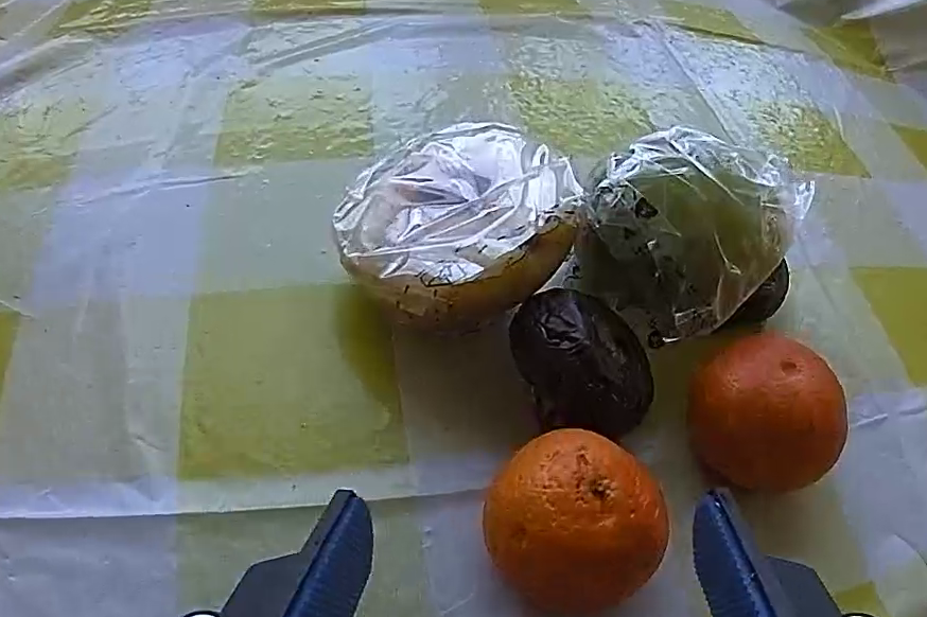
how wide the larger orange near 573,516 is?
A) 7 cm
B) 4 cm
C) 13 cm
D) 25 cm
B)
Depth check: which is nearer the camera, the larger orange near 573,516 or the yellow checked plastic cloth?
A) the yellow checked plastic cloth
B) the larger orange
B)
